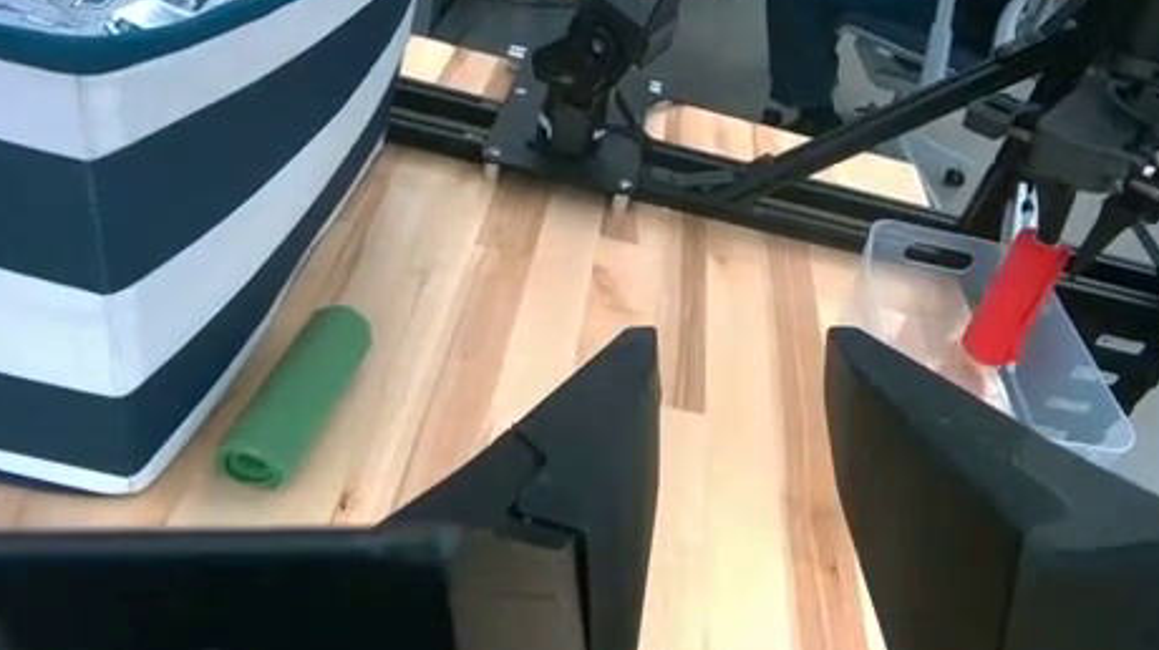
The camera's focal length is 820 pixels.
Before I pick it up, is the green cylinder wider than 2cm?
yes
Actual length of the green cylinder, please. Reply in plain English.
Maybe 10.6cm.
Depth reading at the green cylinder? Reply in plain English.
Approximately 41.4cm.
